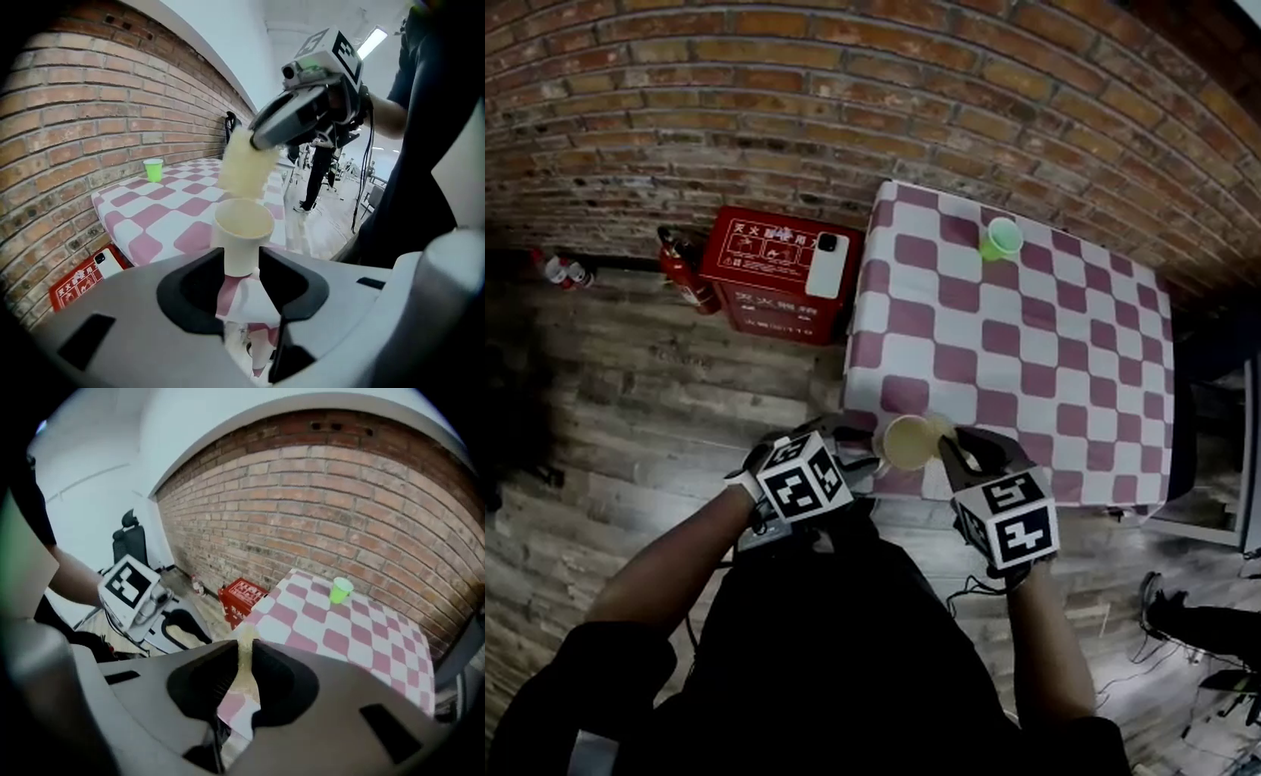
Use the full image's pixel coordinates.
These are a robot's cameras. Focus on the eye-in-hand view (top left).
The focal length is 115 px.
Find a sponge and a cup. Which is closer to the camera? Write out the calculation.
Sponge: pixel (245, 169), depth: about 15.1 cm
Cup: pixel (243, 227), depth: about 19.6 cm
Compare the depths: 15.1 < 19.6
Answer: sponge
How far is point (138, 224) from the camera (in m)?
0.198
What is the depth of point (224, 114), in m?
1.005
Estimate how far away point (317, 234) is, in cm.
145.0
